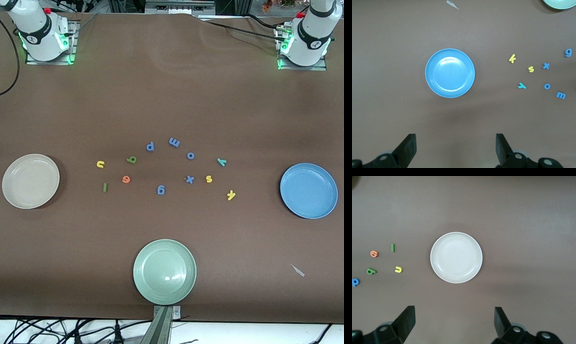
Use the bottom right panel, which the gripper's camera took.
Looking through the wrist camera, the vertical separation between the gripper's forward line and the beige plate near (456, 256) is 3 cm up.
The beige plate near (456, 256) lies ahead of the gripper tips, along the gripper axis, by 38 cm.
